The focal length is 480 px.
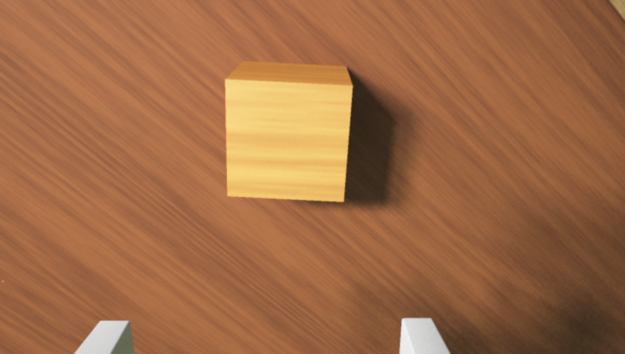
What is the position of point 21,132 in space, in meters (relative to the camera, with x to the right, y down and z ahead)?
(-0.147, -0.023, 0.245)

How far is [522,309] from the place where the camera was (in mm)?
280

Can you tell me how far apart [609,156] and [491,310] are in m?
0.10

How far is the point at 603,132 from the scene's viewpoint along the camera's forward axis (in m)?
0.24

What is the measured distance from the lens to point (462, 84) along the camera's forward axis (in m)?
0.23

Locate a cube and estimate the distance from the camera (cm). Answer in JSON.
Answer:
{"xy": [287, 130], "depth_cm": 19.2}

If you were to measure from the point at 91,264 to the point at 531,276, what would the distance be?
0.814ft

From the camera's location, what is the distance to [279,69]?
8.34 inches

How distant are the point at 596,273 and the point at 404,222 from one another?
0.374 feet

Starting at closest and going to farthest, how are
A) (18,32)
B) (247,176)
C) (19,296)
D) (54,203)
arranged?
1. (247,176)
2. (18,32)
3. (54,203)
4. (19,296)

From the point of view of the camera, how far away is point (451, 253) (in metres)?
0.27

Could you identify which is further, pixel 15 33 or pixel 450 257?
pixel 450 257

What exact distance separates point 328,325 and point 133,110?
0.16m

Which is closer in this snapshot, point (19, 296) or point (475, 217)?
point (475, 217)

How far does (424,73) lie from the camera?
231mm

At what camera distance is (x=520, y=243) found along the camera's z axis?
0.26 m

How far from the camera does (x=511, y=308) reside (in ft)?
0.92

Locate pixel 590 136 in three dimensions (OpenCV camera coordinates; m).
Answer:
(0.139, -0.020, 0.242)
